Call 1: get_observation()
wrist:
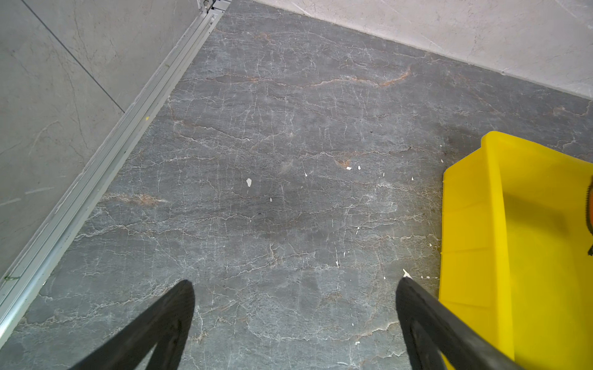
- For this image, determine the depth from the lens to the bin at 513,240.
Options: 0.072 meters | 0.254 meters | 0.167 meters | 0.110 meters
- 0.254 meters
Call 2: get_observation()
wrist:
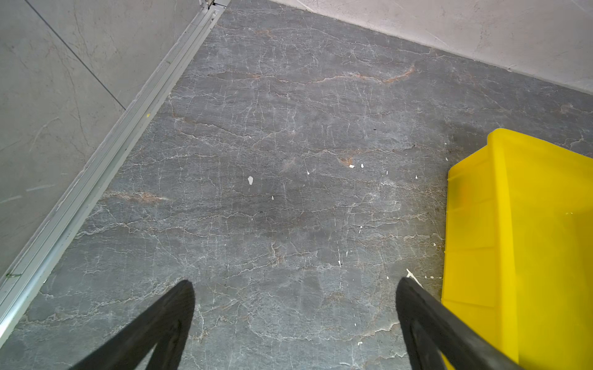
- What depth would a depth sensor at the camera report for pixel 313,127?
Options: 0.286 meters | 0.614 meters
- 0.286 meters
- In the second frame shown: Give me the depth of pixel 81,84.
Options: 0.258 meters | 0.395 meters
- 0.258 meters
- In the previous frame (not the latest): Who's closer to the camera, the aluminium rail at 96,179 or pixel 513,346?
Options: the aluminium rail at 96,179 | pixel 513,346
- pixel 513,346
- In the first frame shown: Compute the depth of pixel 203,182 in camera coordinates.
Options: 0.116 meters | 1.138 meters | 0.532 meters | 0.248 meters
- 0.248 meters
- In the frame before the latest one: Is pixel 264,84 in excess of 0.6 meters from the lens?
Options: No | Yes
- No
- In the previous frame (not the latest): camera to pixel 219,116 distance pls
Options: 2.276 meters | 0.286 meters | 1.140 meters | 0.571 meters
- 0.286 meters
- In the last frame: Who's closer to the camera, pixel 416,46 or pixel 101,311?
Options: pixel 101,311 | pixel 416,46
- pixel 101,311
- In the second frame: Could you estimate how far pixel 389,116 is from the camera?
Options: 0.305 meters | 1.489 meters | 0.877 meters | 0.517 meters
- 0.305 meters
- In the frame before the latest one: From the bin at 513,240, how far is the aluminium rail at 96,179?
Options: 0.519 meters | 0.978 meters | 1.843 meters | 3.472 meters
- 0.519 meters
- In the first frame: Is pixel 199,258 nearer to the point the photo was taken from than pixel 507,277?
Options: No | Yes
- No
